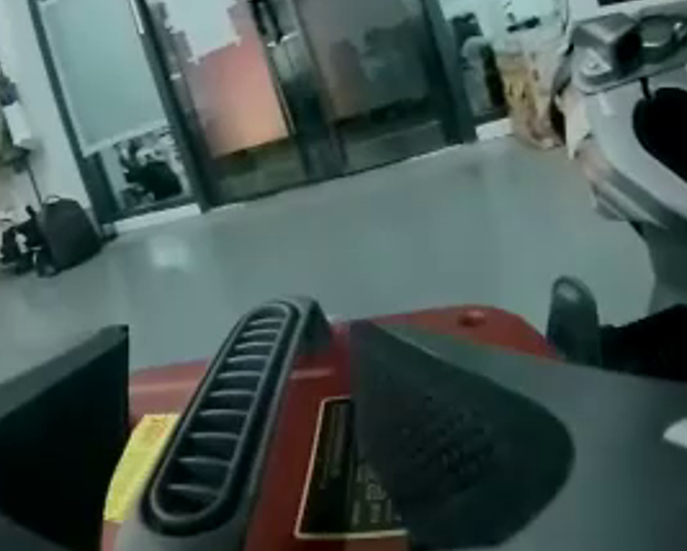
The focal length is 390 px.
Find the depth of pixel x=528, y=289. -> 94 cm
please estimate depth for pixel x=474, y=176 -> 169 cm
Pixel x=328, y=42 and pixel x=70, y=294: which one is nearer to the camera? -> pixel x=70, y=294
